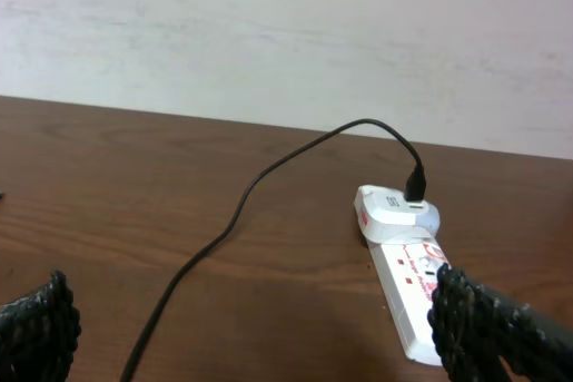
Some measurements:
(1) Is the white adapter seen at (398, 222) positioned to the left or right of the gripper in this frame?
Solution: right
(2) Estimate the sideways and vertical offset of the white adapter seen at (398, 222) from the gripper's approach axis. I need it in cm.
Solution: 13.4 right, then 9.8 down
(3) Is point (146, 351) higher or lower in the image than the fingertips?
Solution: lower
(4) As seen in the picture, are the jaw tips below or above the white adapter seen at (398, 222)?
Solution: below
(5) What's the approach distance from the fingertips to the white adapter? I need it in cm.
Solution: 20.9
